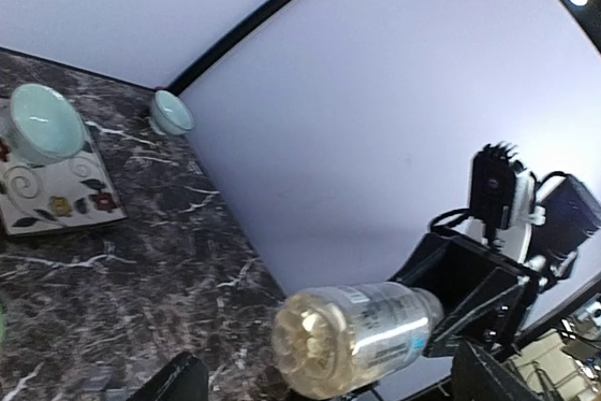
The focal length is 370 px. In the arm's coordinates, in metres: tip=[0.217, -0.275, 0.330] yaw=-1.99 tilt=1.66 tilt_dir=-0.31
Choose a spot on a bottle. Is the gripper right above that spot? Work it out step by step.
Bottle: at (339, 338)
Spot straight below the gripper: below the picture
Error right in the picture ~ 0.025 m
Error up in the picture ~ 0.047 m
Picture right, in the arm's axes = (cos(yaw), sin(yaw)) = (cos(-1.99), sin(-1.99)) = (-0.407, -0.913)
Picture up, in the arm's axes = (-sin(yaw), cos(yaw)) = (0.913, -0.407)
Move = error right * picture right + error up * picture up = 0.025 * (-0.407, -0.913) + 0.047 * (0.913, -0.407) = (0.033, -0.042) m
Goal = tip + move = (0.217, -0.275) + (0.033, -0.042) = (0.250, -0.317) m
Length of the move = sqrt(0.033**2 + (-0.042)**2) = 0.053 m
Lined up (within 0.02 m)? 0.053 >= 0.02, so no
